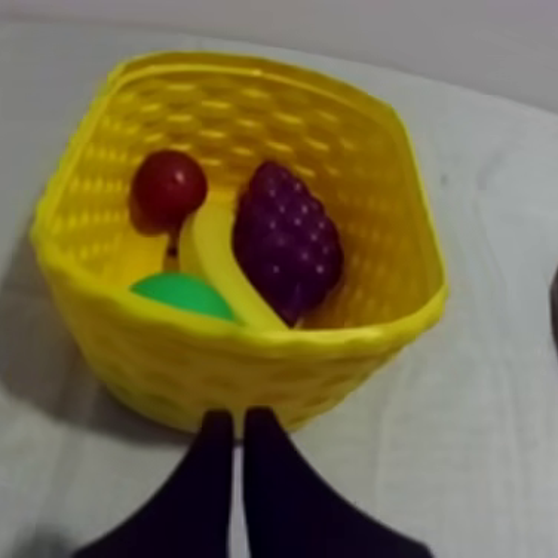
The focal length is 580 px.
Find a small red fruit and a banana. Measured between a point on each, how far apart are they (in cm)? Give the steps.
Small red fruit: pixel (168, 183), depth ~ 37.8 cm
Banana: pixel (207, 258), depth ~ 33.6 cm
Offset in the image plane ~ 5.9 cm
Depth offset = 37.8 - 33.6 = 4.2 cm
Straight-line distance = sqrt(offset in the image plane**2 + depth offset**2) = sqrt(5.9**2 + 4.2**2) = 7.2 cm
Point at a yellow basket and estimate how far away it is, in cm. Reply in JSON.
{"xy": [238, 109], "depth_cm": 39.7}
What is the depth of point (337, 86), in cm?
36.9
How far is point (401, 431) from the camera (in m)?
0.309
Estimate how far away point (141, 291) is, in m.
0.292
